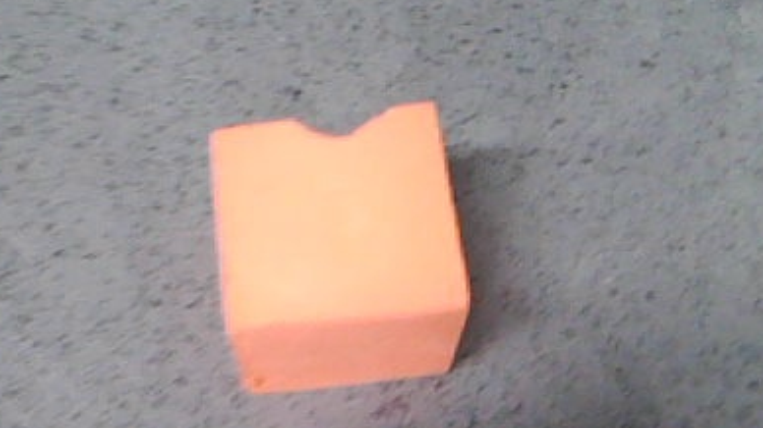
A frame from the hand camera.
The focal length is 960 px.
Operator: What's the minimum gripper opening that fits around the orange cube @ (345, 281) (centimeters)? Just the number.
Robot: 6.0
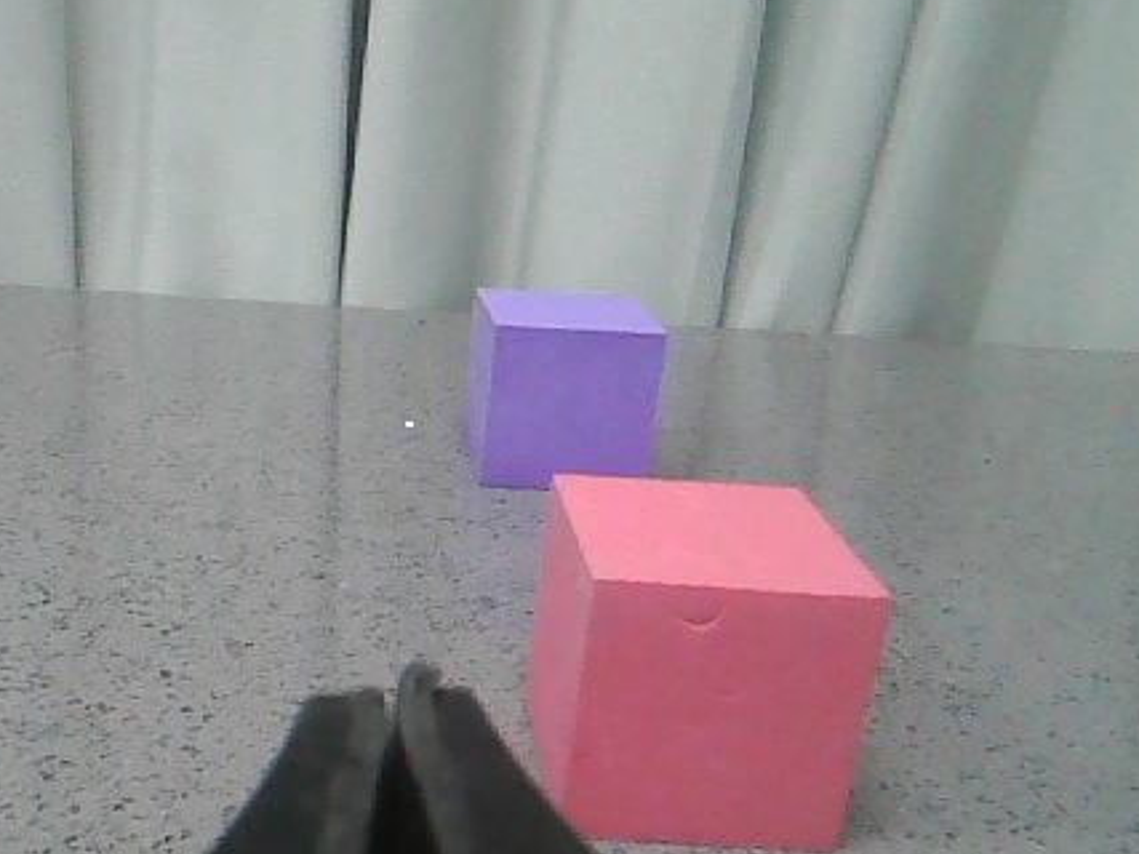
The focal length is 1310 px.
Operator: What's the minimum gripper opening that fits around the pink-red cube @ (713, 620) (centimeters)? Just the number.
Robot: 7.6
